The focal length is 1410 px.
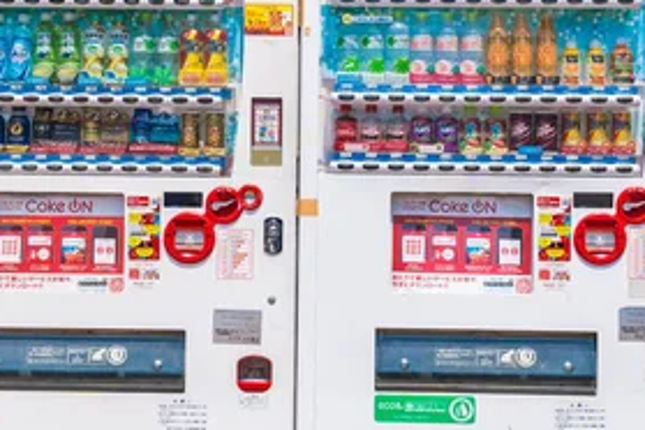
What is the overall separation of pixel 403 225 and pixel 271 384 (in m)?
0.91

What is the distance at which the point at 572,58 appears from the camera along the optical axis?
20.5 feet

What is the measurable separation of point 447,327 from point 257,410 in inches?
35.6

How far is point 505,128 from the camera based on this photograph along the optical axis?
6286 millimetres

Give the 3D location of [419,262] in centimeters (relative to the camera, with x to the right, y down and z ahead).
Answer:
(43, 21, 625)

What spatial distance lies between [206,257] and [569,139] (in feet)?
5.53

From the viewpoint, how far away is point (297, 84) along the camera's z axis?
615cm

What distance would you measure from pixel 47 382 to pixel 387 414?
1.50m

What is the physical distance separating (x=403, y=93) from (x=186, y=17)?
1061 millimetres

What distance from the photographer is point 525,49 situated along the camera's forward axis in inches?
247

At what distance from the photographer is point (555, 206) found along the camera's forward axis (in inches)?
245

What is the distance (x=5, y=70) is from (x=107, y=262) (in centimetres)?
97

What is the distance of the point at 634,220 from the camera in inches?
243

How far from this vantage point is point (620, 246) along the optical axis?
6170 mm

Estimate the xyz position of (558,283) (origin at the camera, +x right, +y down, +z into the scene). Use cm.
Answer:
(103, 30, 622)

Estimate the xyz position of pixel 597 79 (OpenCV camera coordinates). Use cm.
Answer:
(121, -59, 620)

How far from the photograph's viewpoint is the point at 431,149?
6261 mm

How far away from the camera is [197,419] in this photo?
20.2ft
